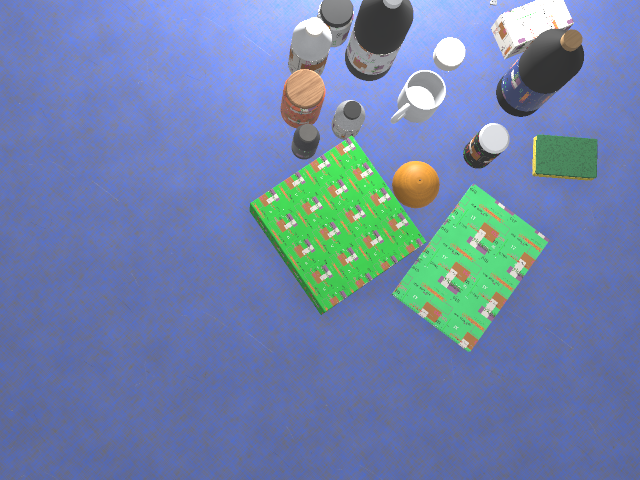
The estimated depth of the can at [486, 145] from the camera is 5.8 ft.
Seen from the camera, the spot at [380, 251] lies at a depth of 5.9 ft.
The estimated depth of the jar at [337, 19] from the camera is 5.9 ft.
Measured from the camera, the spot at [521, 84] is 5.9 ft away.
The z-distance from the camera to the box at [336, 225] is 5.9 ft.
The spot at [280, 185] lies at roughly 5.9 ft from the camera.
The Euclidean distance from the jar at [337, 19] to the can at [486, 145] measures 1.1 ft.
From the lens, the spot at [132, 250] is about 6.0 ft away.
